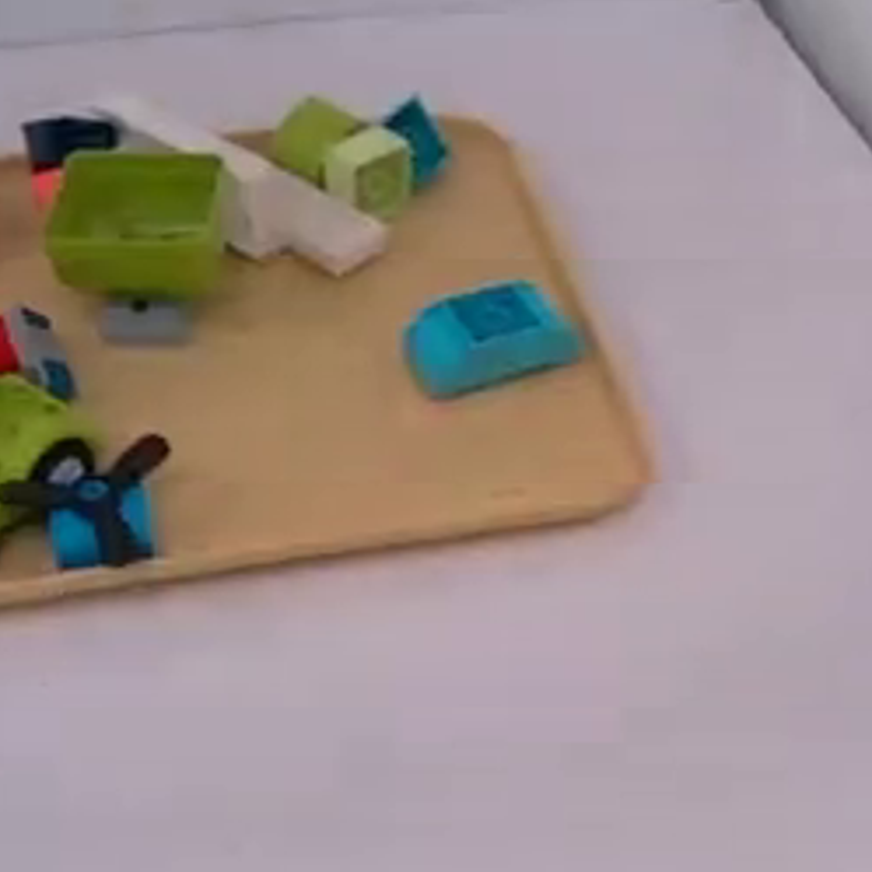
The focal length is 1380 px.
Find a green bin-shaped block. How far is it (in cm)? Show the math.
Pixel: (138, 218)
Opposite edges: (47, 221), (222, 227)
Apparent size = √((222 - 47)² + (227 - 221)²) = 175 px
True size ≈ 7.0 cm
Depth = focal length · true size / apparent size = 1380 · 7.0 / 175 = 55.2 cm
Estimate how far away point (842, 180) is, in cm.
65.2
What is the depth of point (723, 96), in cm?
70.1
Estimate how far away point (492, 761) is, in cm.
42.5
